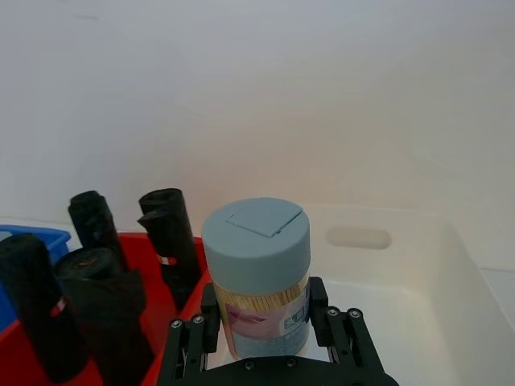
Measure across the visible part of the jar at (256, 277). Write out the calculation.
Actual size ≈ 3.8 cm
Edges: (213, 281), (307, 274)
Size in pixels = sqrt((307 - 213)^2 + (281 - 274)^2) = 94 px
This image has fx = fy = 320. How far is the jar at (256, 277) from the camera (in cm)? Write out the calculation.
Distance from the camera = focal length * actual size / size in pixels = 320 * 3.8 / 94 = 12.9 cm
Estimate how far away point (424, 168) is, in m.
0.398
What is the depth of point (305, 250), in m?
0.127
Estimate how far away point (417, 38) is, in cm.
33.3
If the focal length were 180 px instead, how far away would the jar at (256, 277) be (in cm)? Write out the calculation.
Distance from the camera = focal length * actual size / size in pixels = 180 * 3.8 / 94 = 7.3 cm
